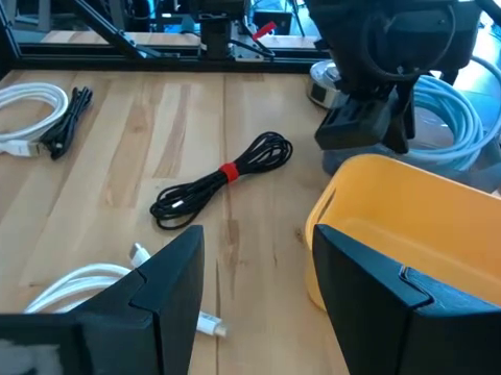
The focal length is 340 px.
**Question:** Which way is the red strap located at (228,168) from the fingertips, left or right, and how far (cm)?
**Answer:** Left: 1.8 cm.

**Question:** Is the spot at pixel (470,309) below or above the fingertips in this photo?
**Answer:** Below.

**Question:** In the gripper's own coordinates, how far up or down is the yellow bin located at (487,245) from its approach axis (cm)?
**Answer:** Down: 9.9 cm.

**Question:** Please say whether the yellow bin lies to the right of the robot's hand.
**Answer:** Yes.

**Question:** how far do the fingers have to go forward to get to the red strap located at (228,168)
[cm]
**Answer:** ~26.8 cm.

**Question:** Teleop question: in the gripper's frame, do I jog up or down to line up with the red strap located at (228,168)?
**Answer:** Down.

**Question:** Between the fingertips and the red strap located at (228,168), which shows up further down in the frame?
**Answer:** The fingertips.

